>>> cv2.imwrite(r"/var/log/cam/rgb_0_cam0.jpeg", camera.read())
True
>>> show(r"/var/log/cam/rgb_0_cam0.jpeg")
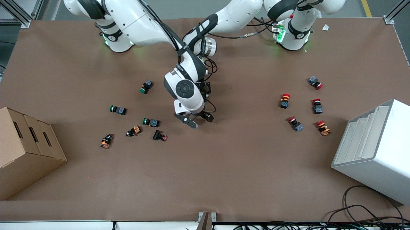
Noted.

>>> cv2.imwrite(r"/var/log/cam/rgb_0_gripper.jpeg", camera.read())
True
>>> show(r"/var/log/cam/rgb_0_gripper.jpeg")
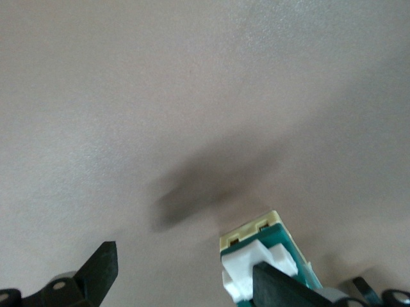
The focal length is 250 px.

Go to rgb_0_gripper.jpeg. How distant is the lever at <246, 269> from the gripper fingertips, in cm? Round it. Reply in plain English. The distance separating the lever at <246, 269> from the fingertips is 4 cm.
